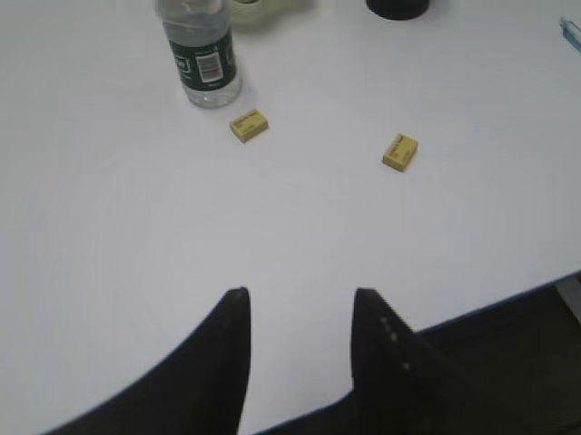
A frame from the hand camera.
camera to pixel <141, 53> distance pls
Answer in a sentence.
Answer: It's about 0.507 m away.
If you measured from the camera, would pixel <16, 307> or pixel <514, 61> be closer? Tell me briefly.
Answer: Should be pixel <16, 307>.
Compute the depth of pixel <541, 285> in camera coordinates. Tell me briefly.
Answer: About 0.353 m from the camera.
Is it pixel <428, 117> or pixel <501, 236> that's closer to the camera? Tell me briefly.
Answer: Pixel <501, 236>, it seems.
Please tell me the depth of pixel <74, 350> as seen from the camera. Tell me briefly.
Answer: Somewhere near 0.328 m.
For the log: distance between pixel <514, 61> and pixel <428, 117>? Tell me briefly.
Answer: Estimated: 0.134 m.
